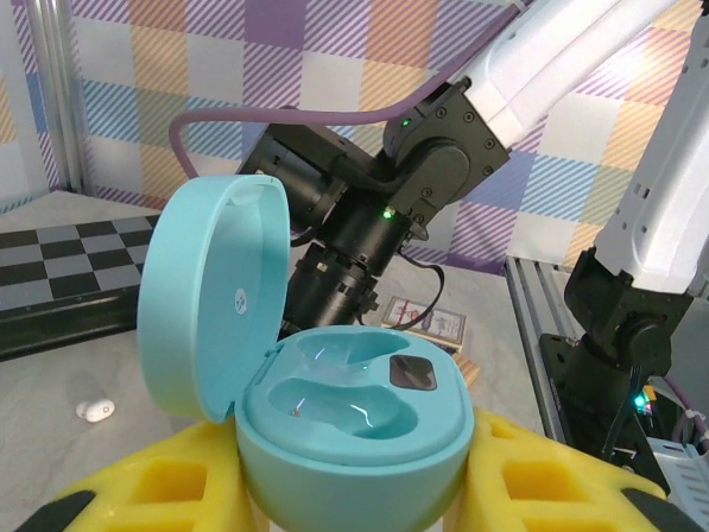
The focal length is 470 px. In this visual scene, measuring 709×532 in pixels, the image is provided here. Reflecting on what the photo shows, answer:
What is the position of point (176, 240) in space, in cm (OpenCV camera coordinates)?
(-2.6, -0.4, 6.8)

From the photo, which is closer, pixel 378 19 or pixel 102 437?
pixel 102 437

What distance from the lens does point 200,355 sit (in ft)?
0.24

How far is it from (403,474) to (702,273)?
781 mm

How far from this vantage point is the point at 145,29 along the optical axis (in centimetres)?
67.9

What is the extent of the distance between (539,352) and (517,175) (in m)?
0.28

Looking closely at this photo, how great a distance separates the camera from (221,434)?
8.2 cm

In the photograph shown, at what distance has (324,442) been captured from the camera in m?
0.07

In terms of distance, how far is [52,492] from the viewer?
1.007ft

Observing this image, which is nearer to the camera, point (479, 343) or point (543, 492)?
point (543, 492)

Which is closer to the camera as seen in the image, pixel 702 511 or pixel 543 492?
pixel 543 492

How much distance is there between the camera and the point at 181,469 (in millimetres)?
73

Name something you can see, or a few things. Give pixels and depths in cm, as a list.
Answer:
- green light (404, 124): 30.4 cm

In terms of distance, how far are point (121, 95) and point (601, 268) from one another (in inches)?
28.44

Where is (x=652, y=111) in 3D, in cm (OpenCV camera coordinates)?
(39.8, -20.7, 61.8)

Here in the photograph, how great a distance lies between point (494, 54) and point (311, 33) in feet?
1.46

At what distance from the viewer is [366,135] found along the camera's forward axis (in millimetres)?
695

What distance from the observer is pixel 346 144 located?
32.4cm
